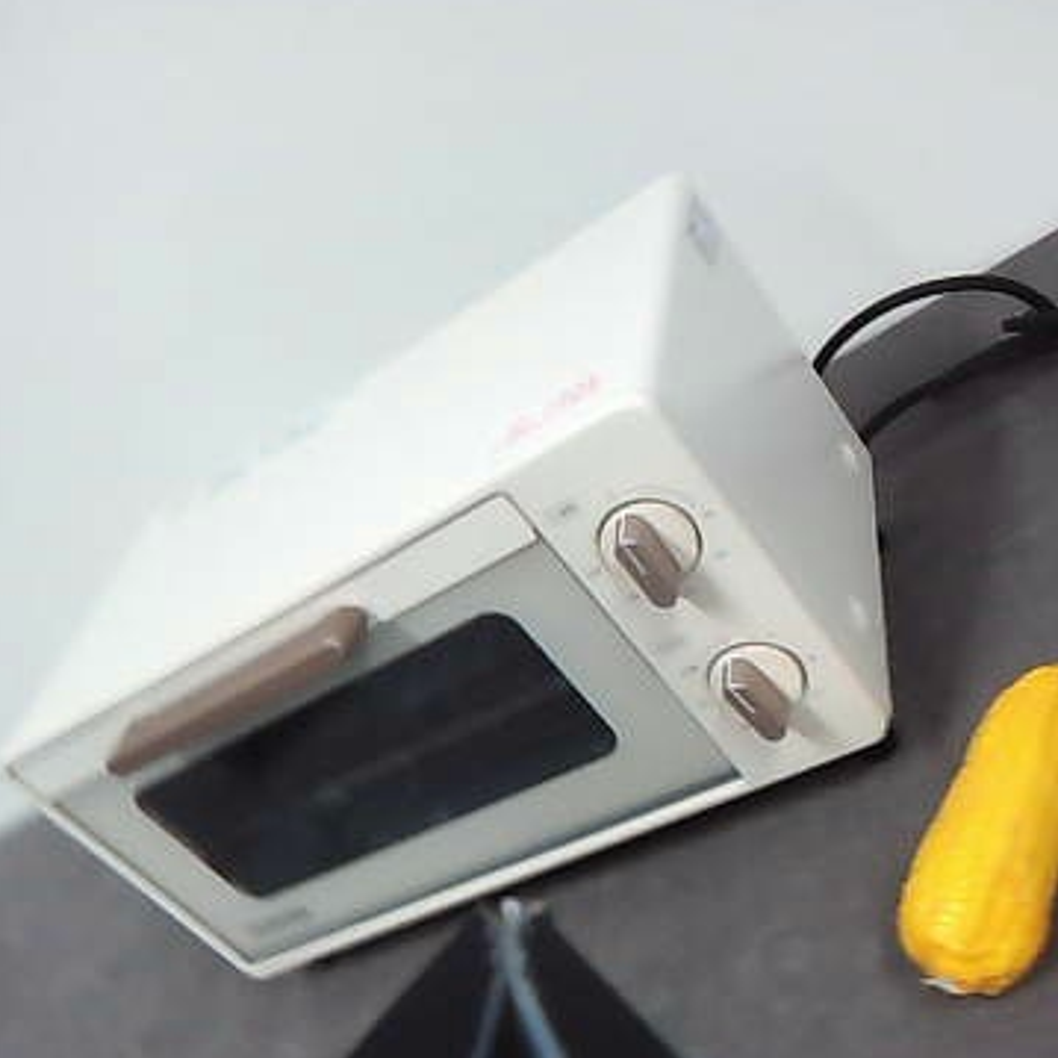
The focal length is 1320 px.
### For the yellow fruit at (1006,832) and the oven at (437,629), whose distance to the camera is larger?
The farther one is the oven.

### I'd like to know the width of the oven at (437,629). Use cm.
It's about 24.9 centimeters across.

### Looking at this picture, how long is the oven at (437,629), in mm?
Estimated 409 millimeters.

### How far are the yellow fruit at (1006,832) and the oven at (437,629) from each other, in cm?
roughly 21.8 centimeters

